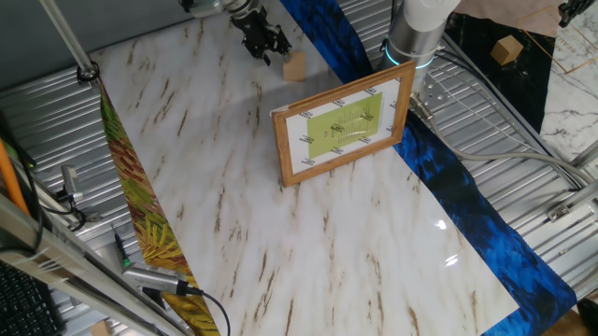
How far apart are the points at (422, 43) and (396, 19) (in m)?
0.08
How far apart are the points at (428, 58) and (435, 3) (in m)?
0.18
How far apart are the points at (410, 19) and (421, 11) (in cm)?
3.6
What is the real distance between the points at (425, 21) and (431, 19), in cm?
1.3
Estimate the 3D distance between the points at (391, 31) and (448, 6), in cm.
17.0
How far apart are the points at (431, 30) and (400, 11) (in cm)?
8.2
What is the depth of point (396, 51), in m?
1.05
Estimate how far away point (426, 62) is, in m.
1.07
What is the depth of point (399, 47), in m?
1.04
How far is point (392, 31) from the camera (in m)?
1.03
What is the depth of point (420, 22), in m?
0.95
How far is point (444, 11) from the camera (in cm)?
90.9
